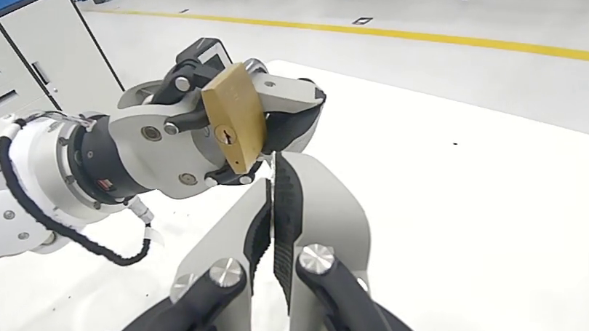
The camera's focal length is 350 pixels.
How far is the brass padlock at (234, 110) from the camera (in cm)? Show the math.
Actual size ~ 5.2 cm
Edges: (219, 74), (255, 161)
Size in pixels = sqrt((255 - 219)**2 + (161 - 74)**2) = 94 px
Distance from the camera = focal length * actual size / size in pixels = 350 * 5.2 / 94 = 19.4 cm
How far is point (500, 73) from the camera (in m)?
1.56
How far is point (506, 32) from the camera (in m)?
1.80
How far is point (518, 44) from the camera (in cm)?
167.6
